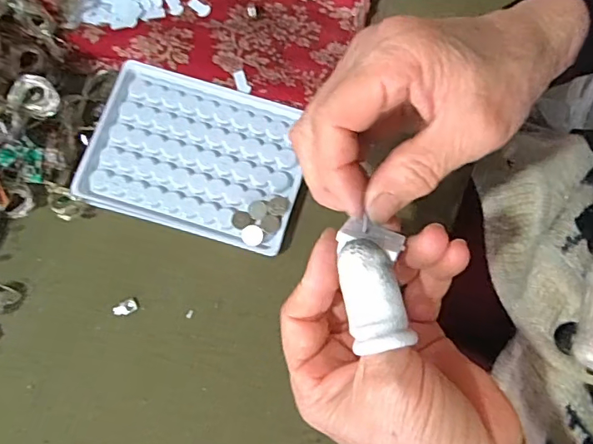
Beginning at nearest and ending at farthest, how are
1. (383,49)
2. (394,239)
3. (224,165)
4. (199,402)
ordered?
(383,49) → (394,239) → (199,402) → (224,165)

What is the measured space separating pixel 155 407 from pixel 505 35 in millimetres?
257

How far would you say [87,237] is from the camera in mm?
312

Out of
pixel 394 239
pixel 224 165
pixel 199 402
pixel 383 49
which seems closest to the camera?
pixel 383 49

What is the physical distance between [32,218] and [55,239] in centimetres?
2.2

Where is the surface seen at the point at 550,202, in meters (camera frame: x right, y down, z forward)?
(0.181, -0.014, 0.357)

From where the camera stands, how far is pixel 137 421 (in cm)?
28.0

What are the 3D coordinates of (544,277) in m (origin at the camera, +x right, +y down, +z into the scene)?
(0.151, 0.034, 0.305)

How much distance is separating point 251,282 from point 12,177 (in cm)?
16.2

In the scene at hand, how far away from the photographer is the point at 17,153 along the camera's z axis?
0.29 m

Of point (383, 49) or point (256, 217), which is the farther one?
point (256, 217)

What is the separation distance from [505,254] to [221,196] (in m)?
0.20

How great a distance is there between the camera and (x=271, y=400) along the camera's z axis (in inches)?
11.16

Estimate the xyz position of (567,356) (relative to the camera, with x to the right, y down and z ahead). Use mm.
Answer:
(152, 76, 281)

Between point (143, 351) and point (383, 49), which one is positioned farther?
point (143, 351)

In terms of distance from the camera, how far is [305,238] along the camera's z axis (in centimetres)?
30.2

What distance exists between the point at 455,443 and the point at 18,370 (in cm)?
24.7

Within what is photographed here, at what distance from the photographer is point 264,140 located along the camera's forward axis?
314mm

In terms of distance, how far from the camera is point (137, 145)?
311 mm

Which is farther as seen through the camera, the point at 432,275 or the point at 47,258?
the point at 47,258

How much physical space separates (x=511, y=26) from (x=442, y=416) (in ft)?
0.53

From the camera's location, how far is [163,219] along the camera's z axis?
30.5 centimetres

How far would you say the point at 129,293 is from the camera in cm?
30.1
